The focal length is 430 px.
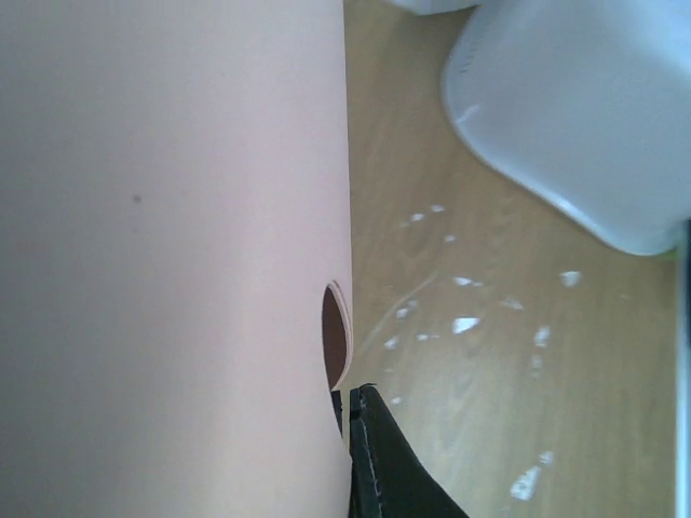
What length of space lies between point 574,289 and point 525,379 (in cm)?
9.9

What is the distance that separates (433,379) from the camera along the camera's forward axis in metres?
0.30

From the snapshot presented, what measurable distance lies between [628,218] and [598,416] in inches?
6.65

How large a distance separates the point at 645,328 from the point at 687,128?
174mm

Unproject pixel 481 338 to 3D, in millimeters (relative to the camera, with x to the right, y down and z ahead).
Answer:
(104, 57, 321)

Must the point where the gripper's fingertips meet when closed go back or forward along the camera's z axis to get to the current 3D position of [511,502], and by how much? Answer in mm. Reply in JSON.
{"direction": "forward", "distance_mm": 191}

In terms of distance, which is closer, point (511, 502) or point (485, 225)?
point (511, 502)

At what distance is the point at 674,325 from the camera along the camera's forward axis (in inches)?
15.08

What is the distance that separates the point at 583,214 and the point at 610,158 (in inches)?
2.42

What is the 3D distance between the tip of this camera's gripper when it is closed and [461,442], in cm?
22.9

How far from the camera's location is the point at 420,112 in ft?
1.24

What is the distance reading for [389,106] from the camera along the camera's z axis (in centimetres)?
37.1

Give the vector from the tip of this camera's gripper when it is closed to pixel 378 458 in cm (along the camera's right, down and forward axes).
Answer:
(0.4, -0.5, -3.3)

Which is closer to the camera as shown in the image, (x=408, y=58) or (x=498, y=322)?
(x=498, y=322)

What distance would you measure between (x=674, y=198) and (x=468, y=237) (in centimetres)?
16.5

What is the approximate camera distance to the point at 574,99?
31.0cm

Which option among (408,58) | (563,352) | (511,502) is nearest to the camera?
(511,502)

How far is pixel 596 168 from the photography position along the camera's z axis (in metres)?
0.34

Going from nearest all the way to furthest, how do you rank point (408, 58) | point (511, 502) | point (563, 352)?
point (511, 502) < point (563, 352) < point (408, 58)

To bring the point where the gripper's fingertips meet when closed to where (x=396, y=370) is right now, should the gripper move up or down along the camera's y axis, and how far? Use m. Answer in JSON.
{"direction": "down", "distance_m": 0.040}

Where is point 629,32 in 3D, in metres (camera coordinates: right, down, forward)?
(0.184, -0.148, 0.269)

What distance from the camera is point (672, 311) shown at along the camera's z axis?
1.274ft

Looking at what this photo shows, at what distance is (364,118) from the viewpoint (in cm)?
35.9

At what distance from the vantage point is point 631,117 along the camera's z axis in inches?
11.87

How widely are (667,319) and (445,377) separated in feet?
0.79

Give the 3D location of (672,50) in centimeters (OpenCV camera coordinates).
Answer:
(20.8, -13.5, 26.6)
